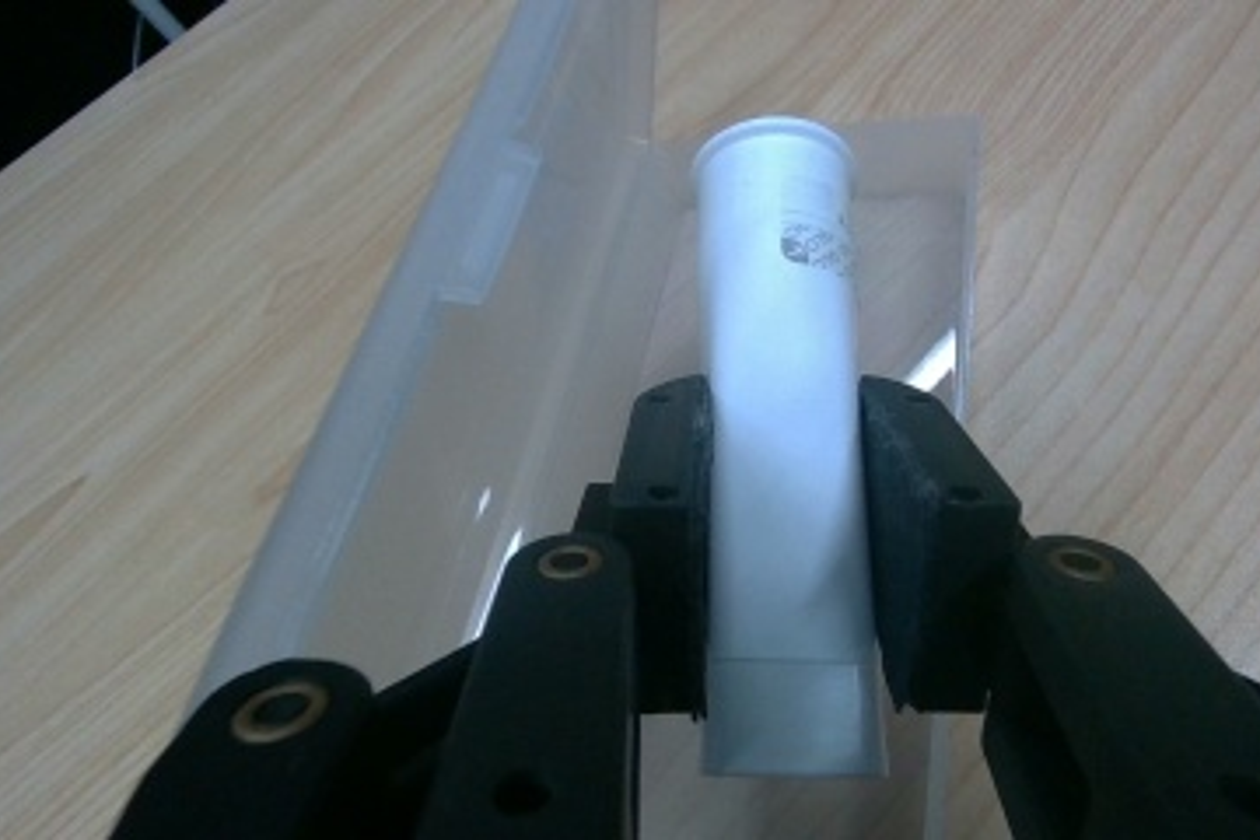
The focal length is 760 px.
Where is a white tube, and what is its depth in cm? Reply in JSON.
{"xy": [775, 404], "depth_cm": 9.7}
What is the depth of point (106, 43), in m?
1.422
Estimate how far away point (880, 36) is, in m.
0.201
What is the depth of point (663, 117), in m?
0.209
